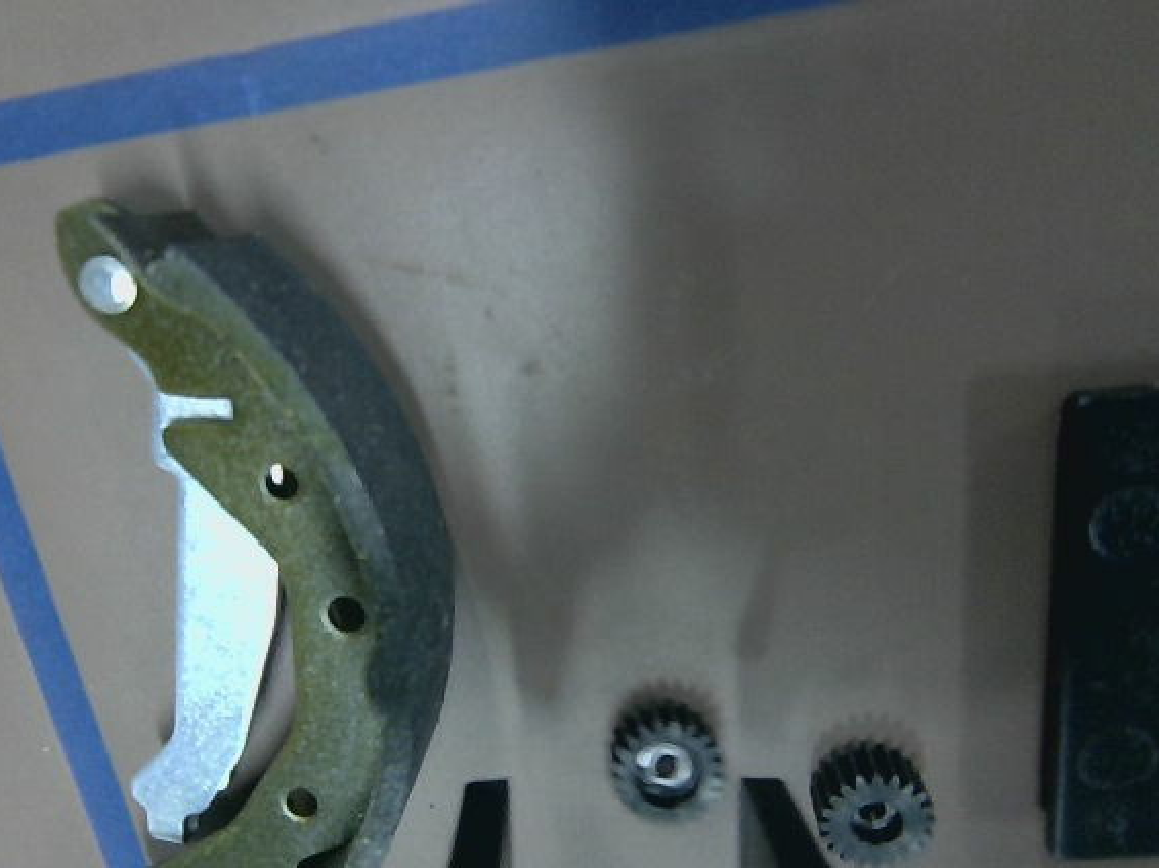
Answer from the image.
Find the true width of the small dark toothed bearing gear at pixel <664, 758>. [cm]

Probably around 2.2 centimeters.

